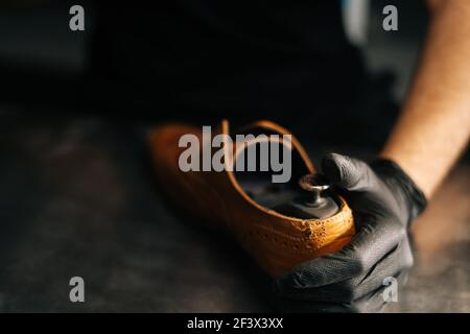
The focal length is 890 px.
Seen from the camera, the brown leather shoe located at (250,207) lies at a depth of 84.1 cm.
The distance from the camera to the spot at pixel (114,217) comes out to 101.9 cm.
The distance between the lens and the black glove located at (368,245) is 78.7 cm.
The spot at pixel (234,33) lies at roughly 114.4 cm from the camera.
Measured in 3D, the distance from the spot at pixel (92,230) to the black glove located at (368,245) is 34.4 cm.
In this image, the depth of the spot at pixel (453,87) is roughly 91.4 cm.
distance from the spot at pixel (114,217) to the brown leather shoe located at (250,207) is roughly 23.5 cm
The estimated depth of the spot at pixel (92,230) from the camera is 99.1 cm.
